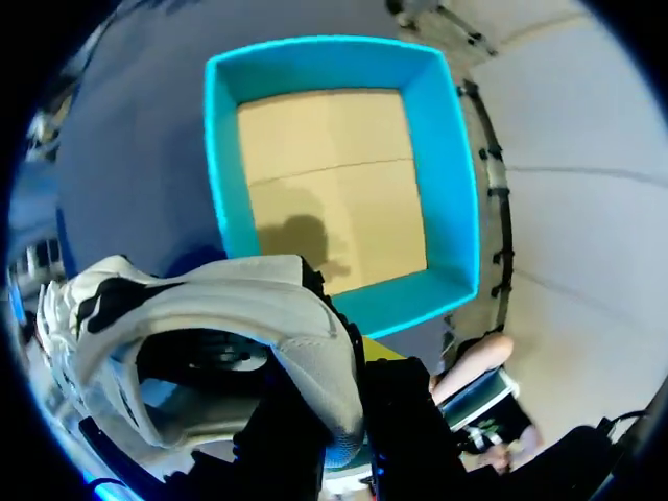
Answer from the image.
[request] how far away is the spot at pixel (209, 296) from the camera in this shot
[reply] 82 millimeters
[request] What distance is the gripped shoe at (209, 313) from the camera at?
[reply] 75 millimeters
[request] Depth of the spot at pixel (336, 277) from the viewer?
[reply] 371 millimeters
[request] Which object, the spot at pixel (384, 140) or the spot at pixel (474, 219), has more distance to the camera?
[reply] the spot at pixel (384, 140)
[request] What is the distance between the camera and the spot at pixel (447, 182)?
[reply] 291 millimeters
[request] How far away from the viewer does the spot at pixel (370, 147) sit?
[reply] 332 millimeters
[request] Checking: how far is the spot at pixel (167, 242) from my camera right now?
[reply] 288 millimeters
